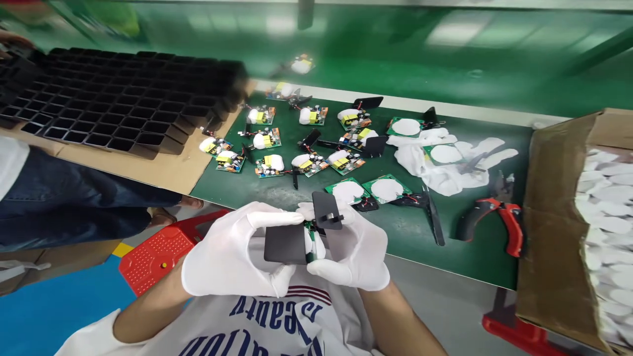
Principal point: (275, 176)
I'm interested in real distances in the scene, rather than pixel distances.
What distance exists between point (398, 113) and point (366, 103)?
67 mm

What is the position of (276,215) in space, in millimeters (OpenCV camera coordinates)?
(1, 50, 158)

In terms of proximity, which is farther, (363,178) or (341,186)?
(363,178)

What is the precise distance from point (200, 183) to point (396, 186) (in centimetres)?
34.5

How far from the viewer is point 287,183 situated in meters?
0.304

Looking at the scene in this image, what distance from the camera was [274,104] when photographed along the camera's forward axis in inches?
14.38

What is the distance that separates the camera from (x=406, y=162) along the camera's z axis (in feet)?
0.925

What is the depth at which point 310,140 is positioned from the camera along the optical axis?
306 mm

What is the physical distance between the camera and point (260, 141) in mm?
316

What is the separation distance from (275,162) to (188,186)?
185 millimetres

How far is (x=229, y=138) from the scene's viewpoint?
1.156ft

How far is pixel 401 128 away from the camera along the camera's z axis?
0.292m

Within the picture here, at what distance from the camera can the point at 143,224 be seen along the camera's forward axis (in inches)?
32.34

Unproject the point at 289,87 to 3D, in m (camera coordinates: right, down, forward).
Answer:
(0.029, -0.253, 0.353)

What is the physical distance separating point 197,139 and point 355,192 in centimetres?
34.2

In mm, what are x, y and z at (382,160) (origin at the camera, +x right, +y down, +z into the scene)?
(197, -38, 301)

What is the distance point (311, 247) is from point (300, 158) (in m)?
0.190

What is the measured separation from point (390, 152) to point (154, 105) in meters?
0.471

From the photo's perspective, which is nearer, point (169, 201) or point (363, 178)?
point (363, 178)

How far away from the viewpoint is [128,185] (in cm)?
59.5
